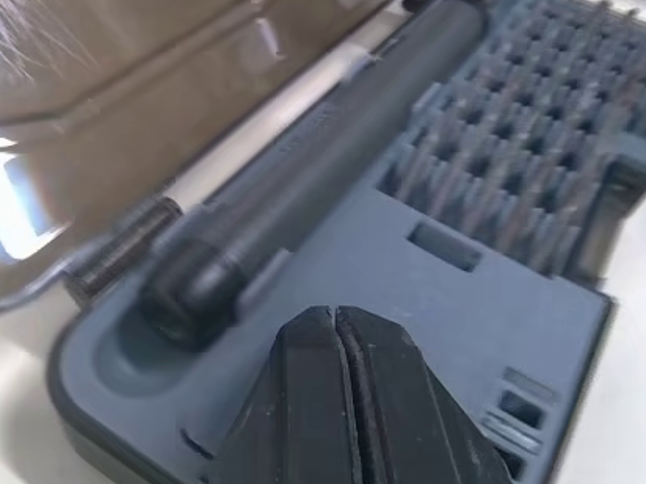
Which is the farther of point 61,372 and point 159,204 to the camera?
point 159,204

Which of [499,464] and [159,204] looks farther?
[159,204]

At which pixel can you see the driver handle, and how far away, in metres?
(315,168), 0.129 metres

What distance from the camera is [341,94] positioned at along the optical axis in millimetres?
149

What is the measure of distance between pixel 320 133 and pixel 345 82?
0.025 m

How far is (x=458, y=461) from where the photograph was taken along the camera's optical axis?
6.2 centimetres

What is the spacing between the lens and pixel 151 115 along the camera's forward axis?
0.427 feet

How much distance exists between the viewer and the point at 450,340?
0.365 feet

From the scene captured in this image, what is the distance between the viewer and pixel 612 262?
155mm

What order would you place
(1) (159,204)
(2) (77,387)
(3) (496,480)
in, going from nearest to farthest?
(3) (496,480)
(2) (77,387)
(1) (159,204)

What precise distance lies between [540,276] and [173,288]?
72 millimetres

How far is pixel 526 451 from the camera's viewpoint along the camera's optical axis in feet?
0.325

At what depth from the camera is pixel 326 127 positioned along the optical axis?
13.8 centimetres

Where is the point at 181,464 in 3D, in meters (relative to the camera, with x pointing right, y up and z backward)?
(-0.021, -0.034, -0.090)

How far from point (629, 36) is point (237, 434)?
7.09 inches

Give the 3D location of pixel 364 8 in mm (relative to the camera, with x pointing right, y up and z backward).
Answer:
(12, 71, -194)

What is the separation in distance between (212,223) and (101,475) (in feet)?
0.158

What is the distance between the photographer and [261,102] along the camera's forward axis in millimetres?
156
